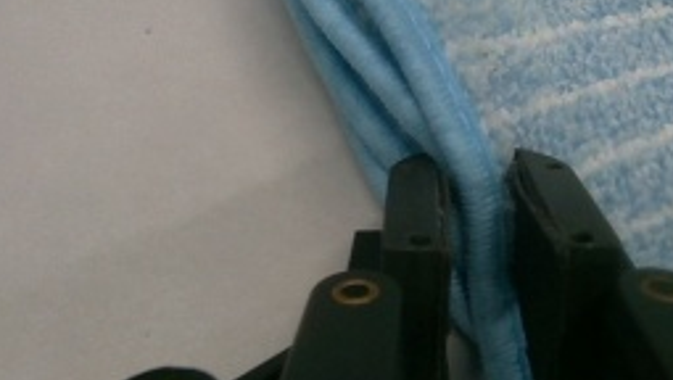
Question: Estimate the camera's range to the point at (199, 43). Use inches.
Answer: 4.7 in

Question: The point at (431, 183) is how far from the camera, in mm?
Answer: 85 mm

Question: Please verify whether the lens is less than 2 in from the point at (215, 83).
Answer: no

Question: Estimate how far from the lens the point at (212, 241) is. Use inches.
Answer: 4.2 in

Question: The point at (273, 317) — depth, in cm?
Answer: 10.4 cm

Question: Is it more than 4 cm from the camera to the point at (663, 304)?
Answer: yes

